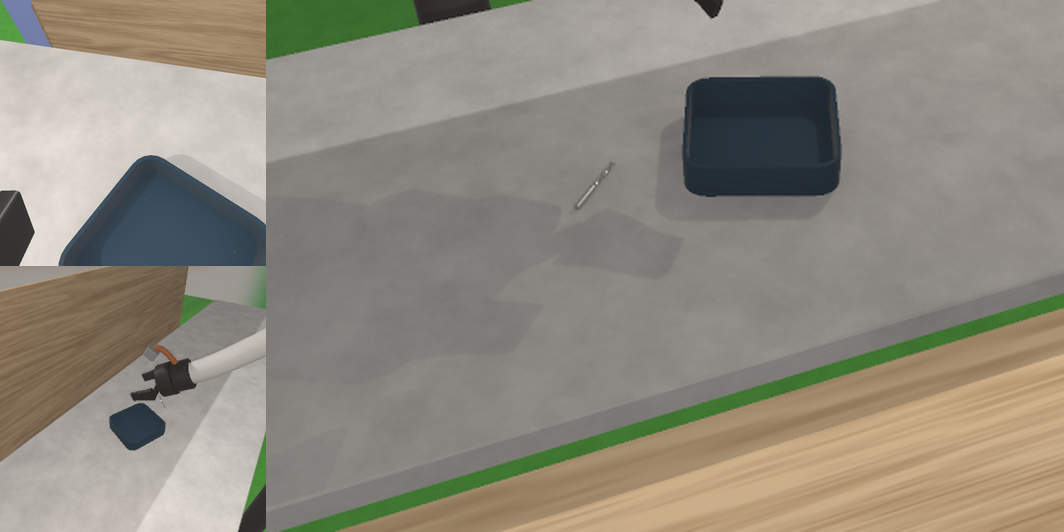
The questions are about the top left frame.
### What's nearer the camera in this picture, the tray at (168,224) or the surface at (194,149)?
the tray at (168,224)

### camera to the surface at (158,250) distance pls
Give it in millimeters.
about 235 mm

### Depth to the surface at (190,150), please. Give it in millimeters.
about 285 mm

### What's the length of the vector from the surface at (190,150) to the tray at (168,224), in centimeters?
about 8.5 cm

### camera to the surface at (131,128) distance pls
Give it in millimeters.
about 309 mm

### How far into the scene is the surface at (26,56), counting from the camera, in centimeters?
about 39.4 cm

